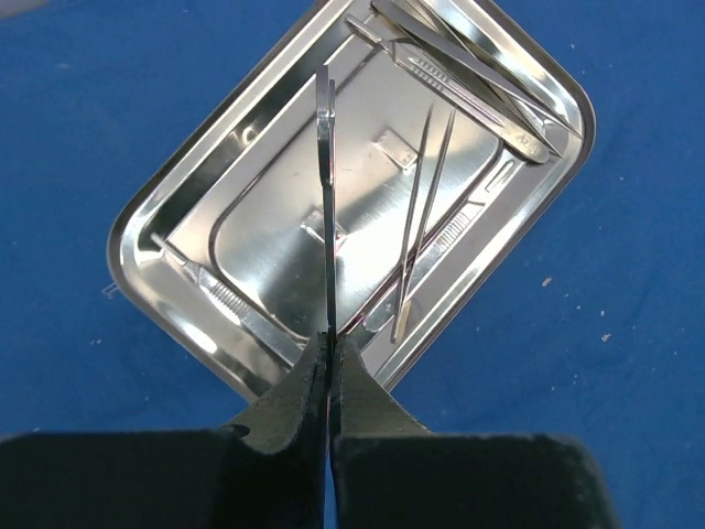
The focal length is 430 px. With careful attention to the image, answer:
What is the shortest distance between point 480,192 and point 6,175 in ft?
0.824

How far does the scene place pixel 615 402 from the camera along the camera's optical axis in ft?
0.788

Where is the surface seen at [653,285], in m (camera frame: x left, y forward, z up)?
(-0.168, 0.243, -0.010)

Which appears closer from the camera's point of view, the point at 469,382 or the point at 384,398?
the point at 384,398

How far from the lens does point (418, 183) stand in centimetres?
23.5

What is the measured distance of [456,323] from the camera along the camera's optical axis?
23.6 centimetres

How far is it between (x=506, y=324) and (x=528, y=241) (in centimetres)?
4.8

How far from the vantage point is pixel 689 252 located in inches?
9.61

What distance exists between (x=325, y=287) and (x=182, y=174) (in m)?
0.096

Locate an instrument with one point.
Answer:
(325, 198)

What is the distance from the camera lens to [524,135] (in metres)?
0.237

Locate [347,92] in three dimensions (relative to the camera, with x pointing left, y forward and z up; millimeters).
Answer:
(7, 233, 96)

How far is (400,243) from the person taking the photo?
0.765 feet

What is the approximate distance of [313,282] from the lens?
230 mm

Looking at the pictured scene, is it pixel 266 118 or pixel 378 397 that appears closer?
pixel 378 397

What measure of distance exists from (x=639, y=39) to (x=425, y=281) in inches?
7.41

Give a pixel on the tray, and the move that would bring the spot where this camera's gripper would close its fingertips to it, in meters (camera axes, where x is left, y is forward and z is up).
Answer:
(209,149), offset (0.071, 0.078, 0.087)

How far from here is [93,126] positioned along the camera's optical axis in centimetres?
22.4

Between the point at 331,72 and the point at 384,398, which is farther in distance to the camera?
the point at 331,72
